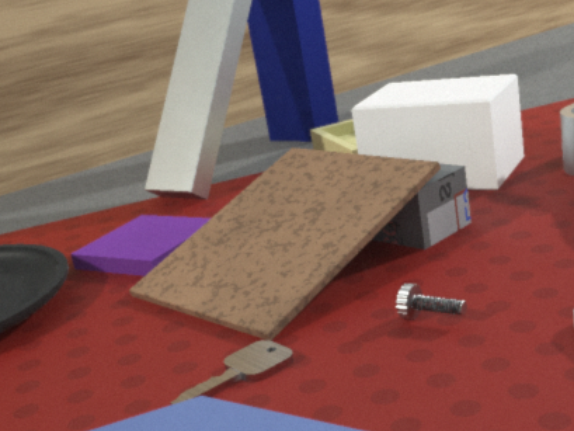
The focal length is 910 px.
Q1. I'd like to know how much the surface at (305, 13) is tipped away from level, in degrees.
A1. 90 deg.

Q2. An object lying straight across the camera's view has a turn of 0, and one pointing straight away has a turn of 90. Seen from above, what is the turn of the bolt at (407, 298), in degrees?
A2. 35 deg.

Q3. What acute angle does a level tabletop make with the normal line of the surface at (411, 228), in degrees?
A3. 0 deg.

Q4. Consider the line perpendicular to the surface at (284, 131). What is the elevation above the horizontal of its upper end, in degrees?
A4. 0 deg.

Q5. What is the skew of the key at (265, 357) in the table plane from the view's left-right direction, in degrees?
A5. 38 deg.

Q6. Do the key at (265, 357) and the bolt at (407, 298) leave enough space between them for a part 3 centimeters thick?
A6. Yes.

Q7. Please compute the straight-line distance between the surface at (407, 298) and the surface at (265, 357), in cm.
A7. 6 centimeters.

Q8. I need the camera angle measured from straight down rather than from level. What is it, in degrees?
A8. 72 deg.

